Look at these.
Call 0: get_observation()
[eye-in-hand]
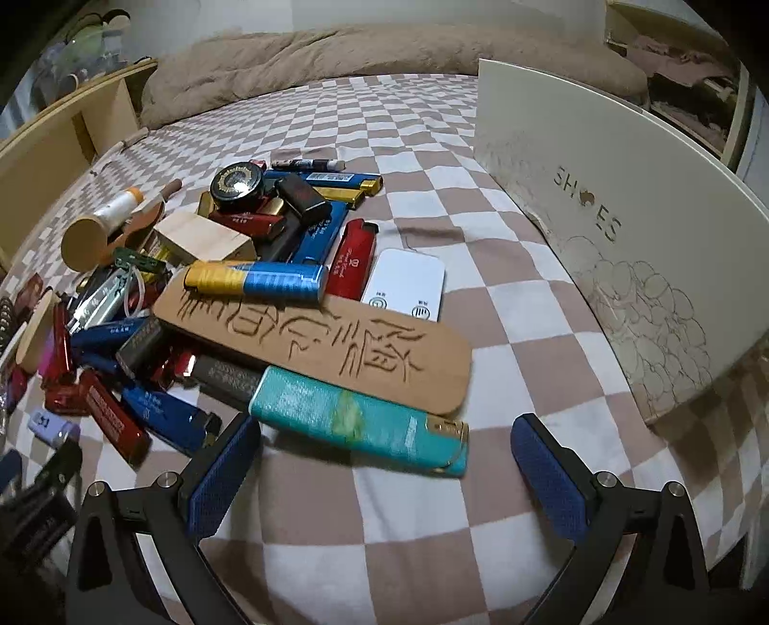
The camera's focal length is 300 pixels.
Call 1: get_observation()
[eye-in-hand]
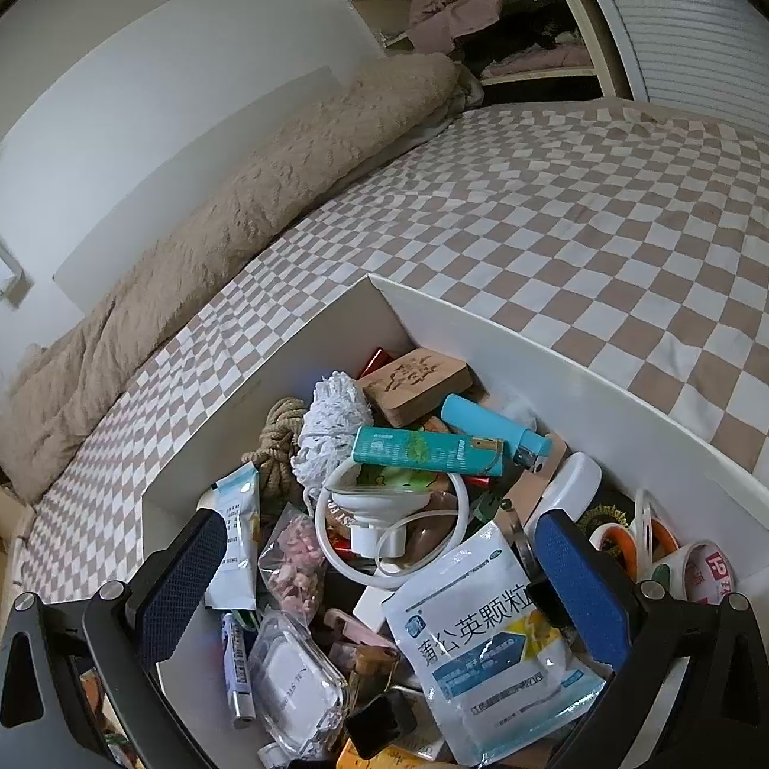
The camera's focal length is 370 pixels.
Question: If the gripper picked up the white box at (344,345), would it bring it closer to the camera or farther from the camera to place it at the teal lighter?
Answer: closer

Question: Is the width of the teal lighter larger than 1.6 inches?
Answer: No.

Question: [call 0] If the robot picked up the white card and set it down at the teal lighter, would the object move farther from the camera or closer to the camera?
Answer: closer

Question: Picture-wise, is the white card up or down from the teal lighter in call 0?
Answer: up

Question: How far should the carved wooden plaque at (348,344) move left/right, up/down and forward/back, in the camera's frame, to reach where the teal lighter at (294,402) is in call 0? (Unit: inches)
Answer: left 0.7, then down 0.8, then back 0.7

